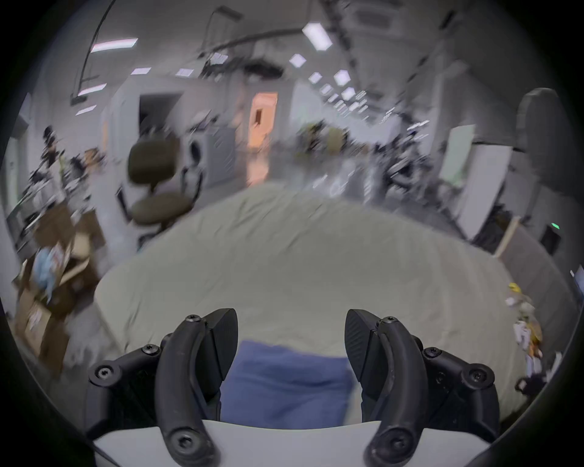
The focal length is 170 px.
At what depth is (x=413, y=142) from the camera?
112.12 inches

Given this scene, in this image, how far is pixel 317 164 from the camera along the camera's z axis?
4751mm

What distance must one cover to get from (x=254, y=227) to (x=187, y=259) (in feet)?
0.914

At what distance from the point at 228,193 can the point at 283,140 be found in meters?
5.335

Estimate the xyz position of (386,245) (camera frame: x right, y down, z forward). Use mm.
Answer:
(390, 45, 654)

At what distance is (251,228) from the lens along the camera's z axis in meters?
0.647

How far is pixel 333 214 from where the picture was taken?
32.60 inches

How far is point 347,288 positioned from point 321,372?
25.8 centimetres

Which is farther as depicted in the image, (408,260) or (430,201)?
(430,201)

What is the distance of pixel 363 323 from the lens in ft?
0.281

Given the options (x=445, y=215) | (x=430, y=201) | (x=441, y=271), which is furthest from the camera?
(x=430, y=201)

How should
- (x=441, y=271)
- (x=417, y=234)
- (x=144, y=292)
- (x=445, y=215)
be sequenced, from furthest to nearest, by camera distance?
1. (x=445, y=215)
2. (x=417, y=234)
3. (x=441, y=271)
4. (x=144, y=292)

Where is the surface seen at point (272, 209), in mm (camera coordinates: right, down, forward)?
(-94, -114, 797)

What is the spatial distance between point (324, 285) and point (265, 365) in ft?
0.872

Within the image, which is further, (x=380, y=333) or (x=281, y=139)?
(x=281, y=139)

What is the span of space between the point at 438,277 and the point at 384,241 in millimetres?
283

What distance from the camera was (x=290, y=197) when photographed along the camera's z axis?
94.8cm

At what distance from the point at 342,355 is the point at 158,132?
24.836 ft

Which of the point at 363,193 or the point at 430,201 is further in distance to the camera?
the point at 430,201

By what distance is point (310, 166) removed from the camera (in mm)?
4326

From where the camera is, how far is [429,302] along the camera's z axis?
410mm

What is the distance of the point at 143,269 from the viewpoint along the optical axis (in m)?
0.405

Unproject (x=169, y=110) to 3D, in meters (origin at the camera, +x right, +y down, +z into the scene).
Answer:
(-4.484, -4.506, 4.167)
